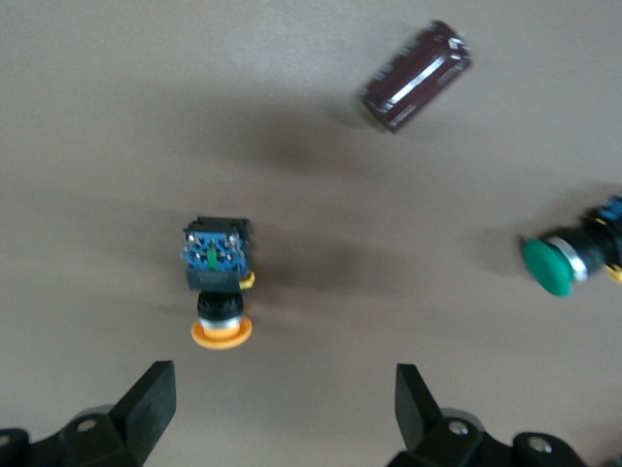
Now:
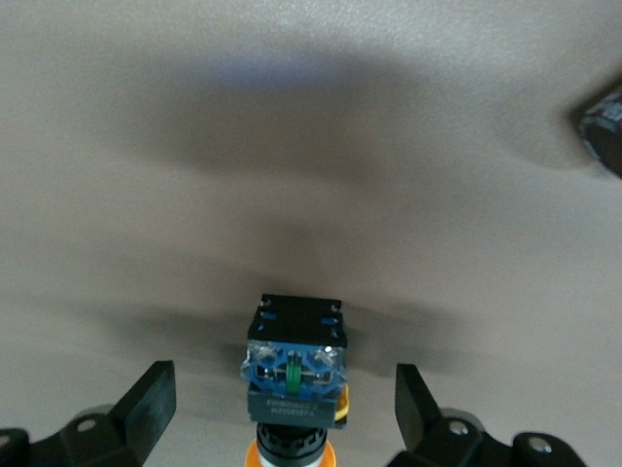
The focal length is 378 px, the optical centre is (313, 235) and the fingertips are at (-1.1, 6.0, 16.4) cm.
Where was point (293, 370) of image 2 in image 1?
[211, 252]
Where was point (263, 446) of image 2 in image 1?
[200, 310]
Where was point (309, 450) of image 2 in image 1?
[228, 309]
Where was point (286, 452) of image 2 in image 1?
[213, 310]
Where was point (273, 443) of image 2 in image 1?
[205, 306]
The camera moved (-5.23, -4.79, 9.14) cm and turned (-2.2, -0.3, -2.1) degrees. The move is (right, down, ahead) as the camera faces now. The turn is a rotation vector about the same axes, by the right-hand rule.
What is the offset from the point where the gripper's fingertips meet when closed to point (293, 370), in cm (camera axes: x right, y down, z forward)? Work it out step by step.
Match in image 1: (211, 252)
Lens distortion: small
Without the rotation = (211, 252) rotated by (2.2, 0.3, 2.1) degrees = (213, 234)
Disparity in y = 234 - 370 = -136 px
Pixels from centre = 234 - 235 = -1 px
Depth = (focal length * move down - pixels from centre * move ahead) / disparity = (378 * (-4.79) - (-1) * 9.14) / (-136) = (-1810.62 - (-9.14)) / (-136) = -1801.48 / (-136) = 13.2 cm
Right of the camera = (x - centre x) * depth / focal length = (293 - 313) * 13.2 / 378 = -0.7 cm
Down from the camera = (y - centre y) * depth / focal length = (370 - 235) * 13.2 / 378 = 4.7 cm
From the fingertips = (right, down, depth) - fingertips = (-0.7, 4.7, 13.2) - (-1.1, 6.0, 16.4) = (0.4, -1.3, -3.2) cm
Would the fingertips close on that exact spot? maybe
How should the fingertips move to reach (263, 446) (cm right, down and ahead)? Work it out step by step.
Match in image 1: (200, 310)
Lens distortion: small
Without the rotation = (200, 310) rotated by (2.2, 0.3, 2.1) degrees = (201, 291)
Disparity in y = 291 - 446 = -155 px
Pixels from centre = 291 - 235 = 56 px
Depth = (focal length * move down - pixels from centre * move ahead) / disparity = (378 * (-4.79) - 56 * 9.14) / (-155) = (-1810.62 - 511.84) / (-155) = -2322.46 / (-155) = 15.0 cm
Right of the camera = (x - centre x) * depth / focal length = (263 - 313) * 15.0 / 378 = -2.0 cm
Down from the camera = (y - centre y) * depth / focal length = (446 - 235) * 15.0 / 378 = 8.4 cm
From the fingertips = (right, down, depth) - fingertips = (-2.0, 8.4, 15.0) - (-1.1, 6.0, 16.4) = (-0.9, 2.4, -1.4) cm
Would the fingertips close on that exact spot? no
